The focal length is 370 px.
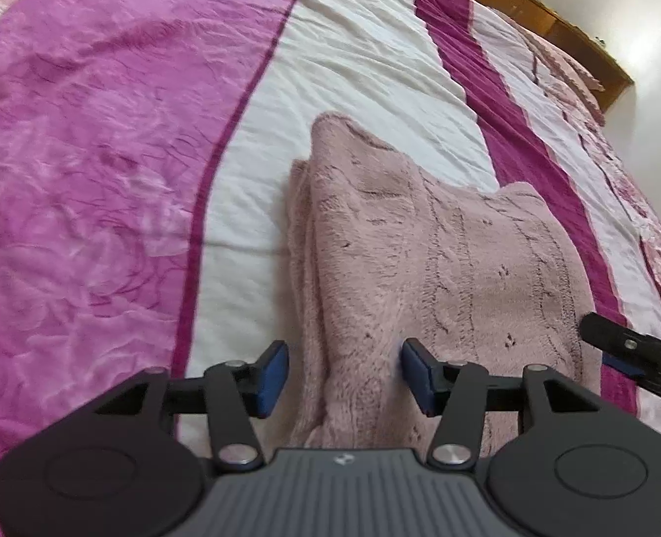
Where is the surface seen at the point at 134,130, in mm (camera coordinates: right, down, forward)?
(-150, -103, 235)

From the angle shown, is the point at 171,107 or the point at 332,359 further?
the point at 171,107

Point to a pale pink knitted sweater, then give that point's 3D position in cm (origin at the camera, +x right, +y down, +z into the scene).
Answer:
(438, 232), at (6.9, -2.3, 22.6)

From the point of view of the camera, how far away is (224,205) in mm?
224

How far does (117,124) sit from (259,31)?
0.867ft

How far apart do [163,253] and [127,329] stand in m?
0.049

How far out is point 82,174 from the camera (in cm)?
19.5

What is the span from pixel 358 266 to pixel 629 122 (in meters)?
2.397

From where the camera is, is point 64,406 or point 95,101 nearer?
point 64,406

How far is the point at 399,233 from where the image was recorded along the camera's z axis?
0.208 meters

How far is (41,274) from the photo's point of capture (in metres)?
0.152

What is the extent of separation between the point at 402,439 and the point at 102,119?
0.952ft

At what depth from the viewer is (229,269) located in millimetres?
199

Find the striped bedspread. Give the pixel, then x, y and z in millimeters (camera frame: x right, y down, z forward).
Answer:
(93, 153), at (-166, -78, 207)

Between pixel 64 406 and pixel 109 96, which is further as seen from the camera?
pixel 109 96

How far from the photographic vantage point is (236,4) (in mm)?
423

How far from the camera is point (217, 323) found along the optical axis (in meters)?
0.182

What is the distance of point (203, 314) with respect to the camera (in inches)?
7.16

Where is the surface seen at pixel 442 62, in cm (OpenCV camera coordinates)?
(20.0, -37.3, 56.5)
